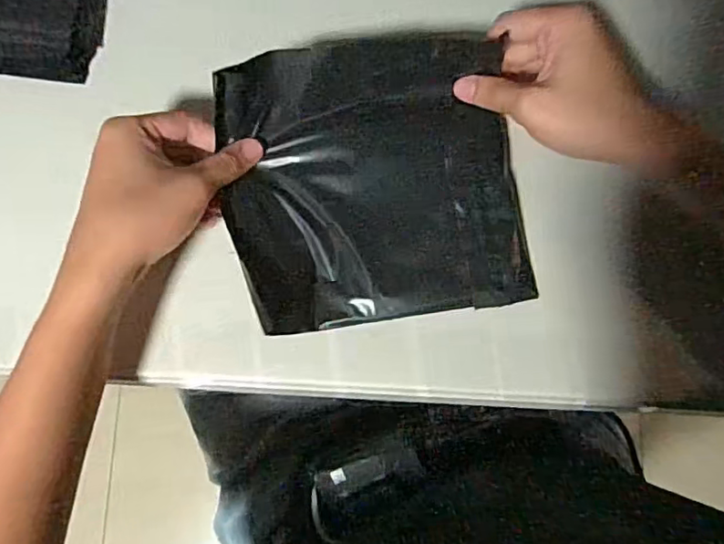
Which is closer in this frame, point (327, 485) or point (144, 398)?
point (327, 485)

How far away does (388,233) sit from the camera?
39.3 centimetres

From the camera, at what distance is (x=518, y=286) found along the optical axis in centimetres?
38.6

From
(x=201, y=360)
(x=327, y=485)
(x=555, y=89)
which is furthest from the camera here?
(x=327, y=485)

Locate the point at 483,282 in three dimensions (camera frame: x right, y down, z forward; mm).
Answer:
(82, 7, 382)

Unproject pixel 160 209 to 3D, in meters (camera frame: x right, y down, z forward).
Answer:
(-0.121, -0.037, 0.342)

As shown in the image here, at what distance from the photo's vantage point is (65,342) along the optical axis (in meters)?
0.320

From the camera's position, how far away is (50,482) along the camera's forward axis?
32.1 cm

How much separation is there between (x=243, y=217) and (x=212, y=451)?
292 millimetres

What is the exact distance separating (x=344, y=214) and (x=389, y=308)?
72 mm

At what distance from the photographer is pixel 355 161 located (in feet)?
1.299

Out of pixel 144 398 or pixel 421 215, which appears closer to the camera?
pixel 421 215

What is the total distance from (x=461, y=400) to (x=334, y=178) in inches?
6.90

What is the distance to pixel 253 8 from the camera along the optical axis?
1.662 ft

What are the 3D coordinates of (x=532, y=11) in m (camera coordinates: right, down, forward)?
(0.108, -0.164, 0.359)

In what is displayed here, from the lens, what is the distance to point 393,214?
0.394m

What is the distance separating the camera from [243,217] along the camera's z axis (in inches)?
15.14

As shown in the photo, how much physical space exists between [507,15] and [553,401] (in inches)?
10.06

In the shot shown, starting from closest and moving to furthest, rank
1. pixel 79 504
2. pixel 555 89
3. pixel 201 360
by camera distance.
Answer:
1. pixel 555 89
2. pixel 201 360
3. pixel 79 504

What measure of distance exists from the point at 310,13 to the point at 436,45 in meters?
0.183

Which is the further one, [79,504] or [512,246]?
[79,504]

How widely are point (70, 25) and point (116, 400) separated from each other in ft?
2.780

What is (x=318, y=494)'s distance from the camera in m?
0.429
